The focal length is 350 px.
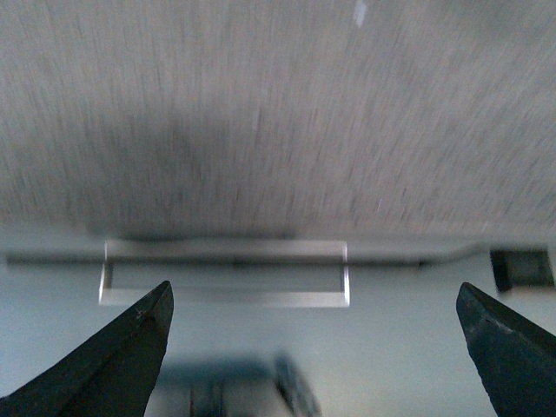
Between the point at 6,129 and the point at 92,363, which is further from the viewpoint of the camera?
the point at 6,129

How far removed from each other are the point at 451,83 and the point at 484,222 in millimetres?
94

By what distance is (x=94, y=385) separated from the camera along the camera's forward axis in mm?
65

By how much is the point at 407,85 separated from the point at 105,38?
19.8 centimetres

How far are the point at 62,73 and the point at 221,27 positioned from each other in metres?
0.104

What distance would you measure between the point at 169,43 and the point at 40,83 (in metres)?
0.082

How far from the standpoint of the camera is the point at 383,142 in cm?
20.9

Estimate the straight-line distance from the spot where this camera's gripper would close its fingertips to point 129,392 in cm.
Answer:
5.1

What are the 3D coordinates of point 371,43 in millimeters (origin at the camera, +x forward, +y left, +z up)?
(232, -63, 115)

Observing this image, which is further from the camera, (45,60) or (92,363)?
(45,60)

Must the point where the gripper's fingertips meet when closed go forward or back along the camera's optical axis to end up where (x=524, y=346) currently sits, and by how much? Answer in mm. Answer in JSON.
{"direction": "back", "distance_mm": 26}

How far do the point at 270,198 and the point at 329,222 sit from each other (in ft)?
0.119

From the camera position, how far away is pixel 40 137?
0.651ft

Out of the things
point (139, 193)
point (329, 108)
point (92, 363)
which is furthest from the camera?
point (329, 108)

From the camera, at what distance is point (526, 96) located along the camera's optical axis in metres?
0.226

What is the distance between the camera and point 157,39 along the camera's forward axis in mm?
223

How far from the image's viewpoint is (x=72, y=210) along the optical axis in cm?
19.0

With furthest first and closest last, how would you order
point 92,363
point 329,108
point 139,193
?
point 329,108 → point 139,193 → point 92,363

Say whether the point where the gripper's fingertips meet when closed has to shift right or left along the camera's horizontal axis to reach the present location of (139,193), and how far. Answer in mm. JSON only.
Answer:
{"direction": "left", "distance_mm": 86}

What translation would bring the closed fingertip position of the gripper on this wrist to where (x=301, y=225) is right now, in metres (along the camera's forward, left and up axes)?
(0.095, -0.005, 0.015)

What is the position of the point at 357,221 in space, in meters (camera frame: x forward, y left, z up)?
(0.198, -0.045, -0.005)

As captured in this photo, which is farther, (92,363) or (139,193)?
(139,193)

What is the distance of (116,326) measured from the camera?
7.8cm

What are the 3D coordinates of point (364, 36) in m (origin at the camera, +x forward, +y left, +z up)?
(0.234, -0.058, 0.120)

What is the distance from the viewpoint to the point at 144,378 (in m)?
0.084

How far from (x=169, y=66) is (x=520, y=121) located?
0.227 m

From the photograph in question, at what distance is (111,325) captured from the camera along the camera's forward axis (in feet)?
0.258
